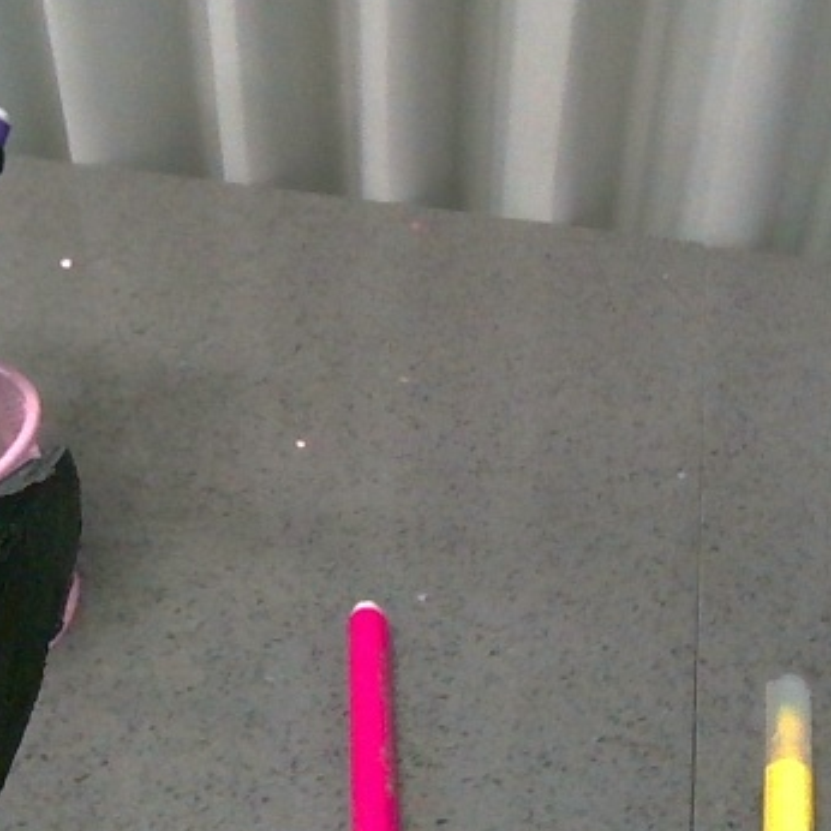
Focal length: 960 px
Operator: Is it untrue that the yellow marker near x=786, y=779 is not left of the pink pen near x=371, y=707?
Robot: No
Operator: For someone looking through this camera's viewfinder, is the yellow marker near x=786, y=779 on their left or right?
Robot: Right
